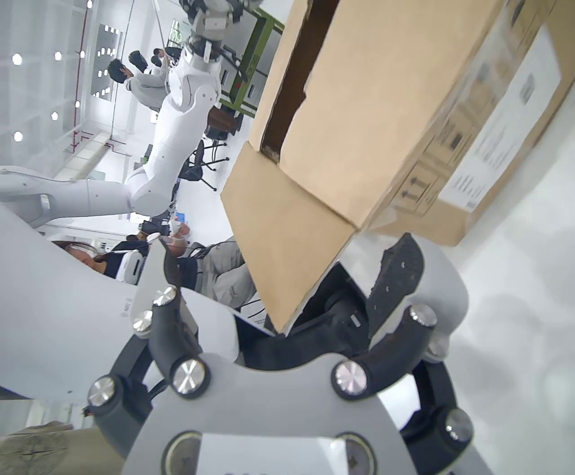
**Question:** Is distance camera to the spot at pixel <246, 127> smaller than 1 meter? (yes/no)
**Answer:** no

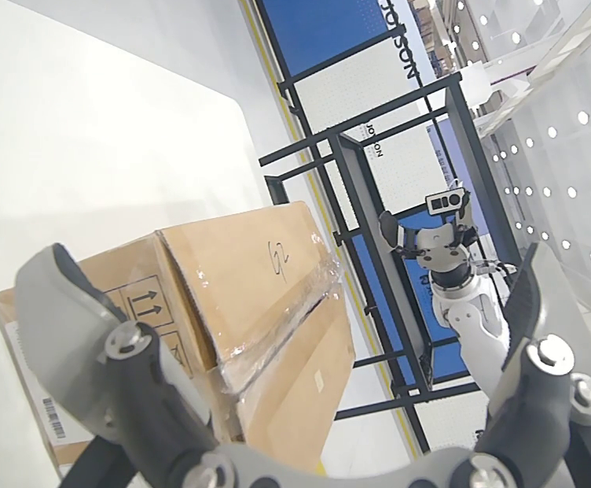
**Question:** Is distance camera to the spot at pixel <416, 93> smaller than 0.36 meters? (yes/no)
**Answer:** no

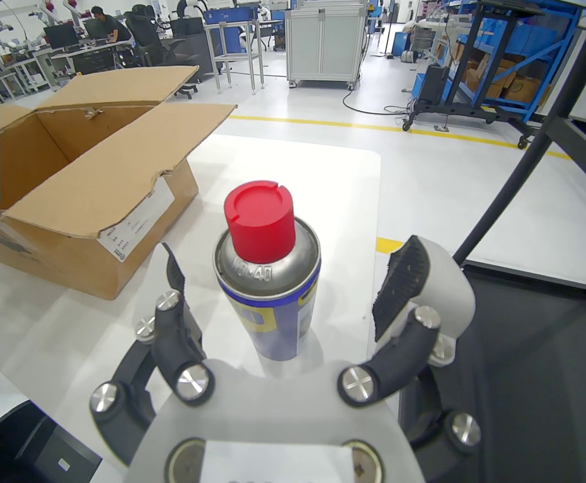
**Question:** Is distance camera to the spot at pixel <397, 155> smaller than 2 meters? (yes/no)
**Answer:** yes

